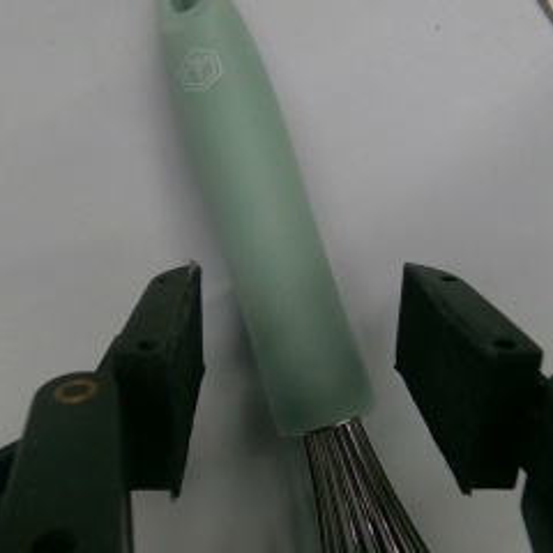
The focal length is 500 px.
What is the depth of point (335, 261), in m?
0.130
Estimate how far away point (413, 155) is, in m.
0.136
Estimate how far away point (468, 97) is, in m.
0.139
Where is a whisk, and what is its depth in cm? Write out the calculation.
Location: (236, 137)
Edge pixels: (235, 294), (329, 262)
Apparent size = sqrt((329 - 235)^2 + (294 - 262)^2) = 99 px
Actual size: about 2.2 cm
Depth = focal length * actual size / apparent size = 500 * 2.2 / 99 = 11.1 cm
